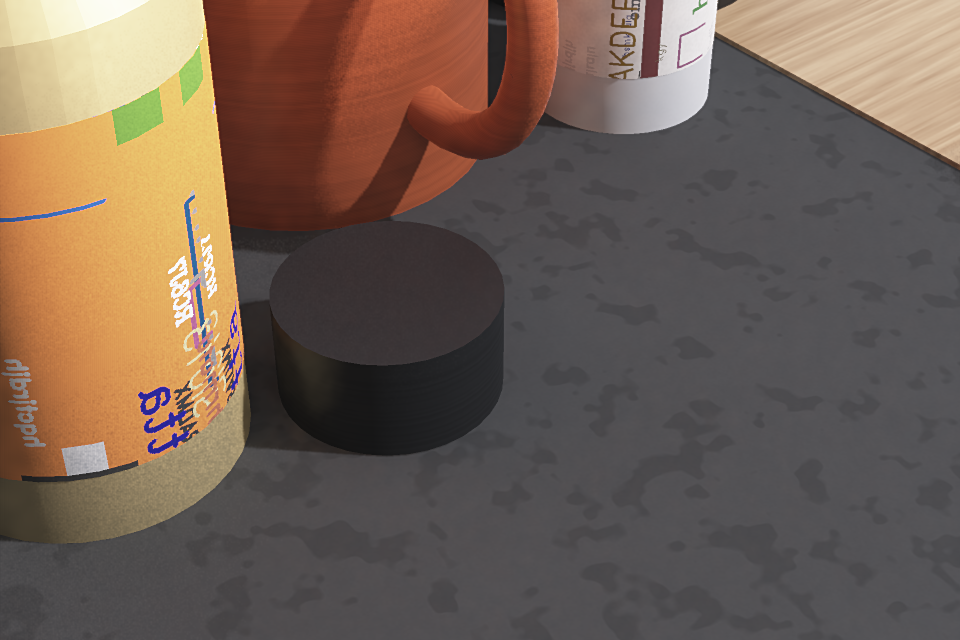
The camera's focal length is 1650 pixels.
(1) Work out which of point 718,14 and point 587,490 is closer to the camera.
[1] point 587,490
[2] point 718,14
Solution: [1] point 587,490
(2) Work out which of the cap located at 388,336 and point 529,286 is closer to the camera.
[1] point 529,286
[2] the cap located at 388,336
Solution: [2] the cap located at 388,336
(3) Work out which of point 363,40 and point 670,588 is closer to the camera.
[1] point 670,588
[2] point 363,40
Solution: [1] point 670,588
